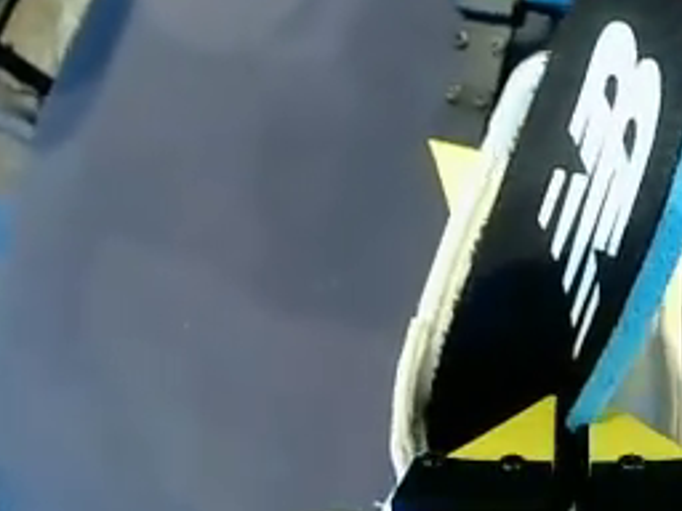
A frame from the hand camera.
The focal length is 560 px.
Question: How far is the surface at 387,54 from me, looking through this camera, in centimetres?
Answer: 28.0

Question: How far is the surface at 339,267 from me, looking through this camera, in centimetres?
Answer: 27.1

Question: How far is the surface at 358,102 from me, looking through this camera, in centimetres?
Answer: 28.2

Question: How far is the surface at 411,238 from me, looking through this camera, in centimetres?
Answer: 25.9

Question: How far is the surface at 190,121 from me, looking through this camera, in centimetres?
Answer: 32.6

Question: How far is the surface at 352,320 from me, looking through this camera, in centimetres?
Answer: 26.5

